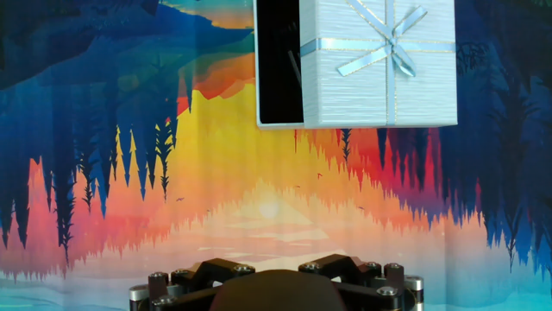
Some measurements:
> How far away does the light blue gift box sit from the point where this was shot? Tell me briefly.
About 14.2 in.
